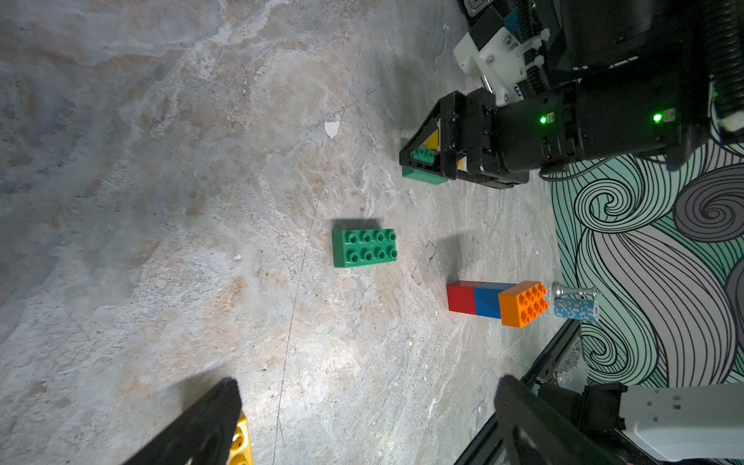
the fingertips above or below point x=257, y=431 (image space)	above
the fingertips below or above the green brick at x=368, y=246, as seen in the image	below
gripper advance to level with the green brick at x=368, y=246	157 mm
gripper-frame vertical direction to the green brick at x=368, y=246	down
